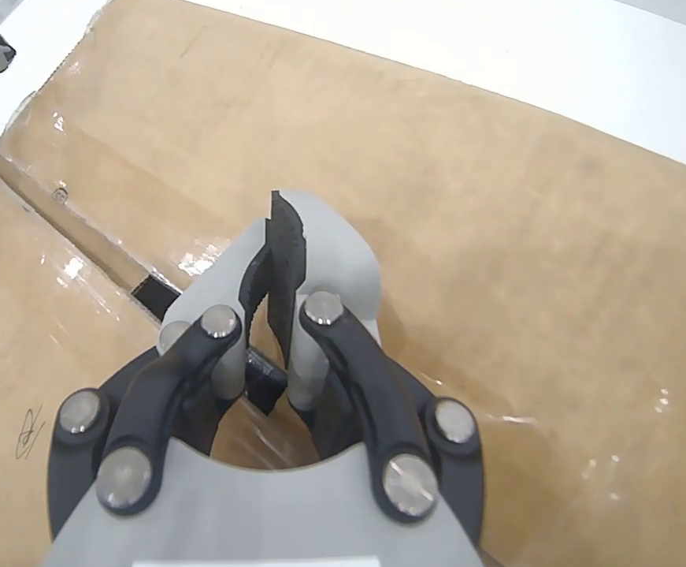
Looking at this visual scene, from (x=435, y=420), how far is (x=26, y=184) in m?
0.187

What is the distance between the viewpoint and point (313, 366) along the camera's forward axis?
87 millimetres

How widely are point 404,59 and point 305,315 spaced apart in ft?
1.039

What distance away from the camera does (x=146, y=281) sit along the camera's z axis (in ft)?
0.445

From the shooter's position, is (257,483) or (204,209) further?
(204,209)

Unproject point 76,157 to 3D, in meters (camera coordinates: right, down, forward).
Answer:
(-0.121, -0.055, 0.145)

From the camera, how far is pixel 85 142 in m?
0.147

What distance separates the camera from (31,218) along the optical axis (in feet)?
0.460

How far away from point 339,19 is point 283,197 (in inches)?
13.07

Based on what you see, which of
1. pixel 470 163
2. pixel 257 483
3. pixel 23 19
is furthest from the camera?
pixel 23 19

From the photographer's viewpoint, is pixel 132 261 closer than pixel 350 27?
Yes

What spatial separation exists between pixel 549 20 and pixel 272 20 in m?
0.258

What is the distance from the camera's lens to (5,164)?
0.147 m

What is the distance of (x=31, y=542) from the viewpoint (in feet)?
0.365

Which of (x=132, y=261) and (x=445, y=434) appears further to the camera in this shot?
(x=132, y=261)

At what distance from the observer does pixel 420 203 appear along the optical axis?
132mm

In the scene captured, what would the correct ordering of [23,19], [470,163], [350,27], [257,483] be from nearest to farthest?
1. [257,483]
2. [470,163]
3. [350,27]
4. [23,19]

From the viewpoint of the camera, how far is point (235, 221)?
5.43 inches

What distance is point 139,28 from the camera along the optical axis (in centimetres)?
15.6

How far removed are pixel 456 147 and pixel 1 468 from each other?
0.629ft

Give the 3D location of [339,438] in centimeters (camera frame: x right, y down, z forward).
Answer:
(-0.2, 3.1, 8.3)

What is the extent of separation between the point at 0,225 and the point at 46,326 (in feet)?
0.190

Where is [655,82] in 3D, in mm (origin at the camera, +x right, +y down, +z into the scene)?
(231, -145, 281)
